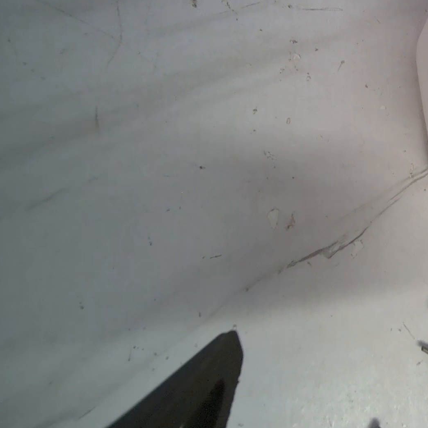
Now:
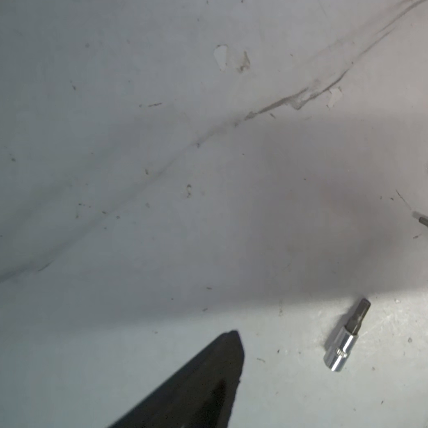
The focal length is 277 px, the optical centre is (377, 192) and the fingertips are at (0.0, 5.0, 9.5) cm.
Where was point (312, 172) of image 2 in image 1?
[337, 310]
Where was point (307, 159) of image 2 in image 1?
[334, 299]
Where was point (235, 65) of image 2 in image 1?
[284, 224]
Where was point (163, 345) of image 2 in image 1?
out of view
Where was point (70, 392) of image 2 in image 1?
out of view
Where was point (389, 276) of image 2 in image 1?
[397, 400]
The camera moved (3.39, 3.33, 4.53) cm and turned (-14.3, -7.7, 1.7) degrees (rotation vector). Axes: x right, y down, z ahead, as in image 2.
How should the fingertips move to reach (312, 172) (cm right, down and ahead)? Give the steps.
Match in image 1: (337, 310)
Lens distortion: small
Corrected for the turn = (337, 310) rotated by (14.3, 7.7, -1.7) degrees = (378, 234)
Shift in x = 378 − 312 = 66 px
Pixels from centre = 378 − 377 = 1 px
Depth = (focal length × move right − pixels from centre × move ahead) / shift = (277 × 3.39 − 1 × 4.53) / 66 = (939.03 − 4.53) / 66 = 934.5 / 66 = 14.2 cm
Right of the camera = (x − centre x) × depth / focal length = (312 − 377) × 14.2 / 277 = -3.3 cm
Down from the camera = (y − centre y) × depth / focal length = (172 − 192) × 14.2 / 277 = -1.0 cm
From the fingertips = (right, down, depth) − fingertips = (-3.3, -1.0, 14.2) − (0.0, 5.0, 9.5) = (-3.3, -6.0, 4.7) cm
Is that point where the fingertips would close? no
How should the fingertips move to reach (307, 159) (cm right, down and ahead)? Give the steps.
Match in image 1: (334, 299)
Lens distortion: small
Corrected for the turn = (334, 299) rotated by (14.3, 7.7, -1.7) degrees = (375, 225)
Shift in x = 375 − 307 = 68 px
Pixels from centre = 375 − 377 = -2 px
Depth = (focal length × move right − pixels from centre × move ahead) / shift = (277 × 3.39 − (-2) × 4.53) / 68 = (939.03 − (-9.06)) / 68 = 948.09 / 68 = 13.9 cm
Right of the camera ≈ -3.5 cm
Down from the camera ≈ -1.5 cm
From the fingertips = (right, down, depth) − fingertips = (-3.5, -1.5, 13.9) − (0.0, 5.0, 9.5) = (-3.5, -6.5, 4.4) cm
Is that point where the fingertips would close? no
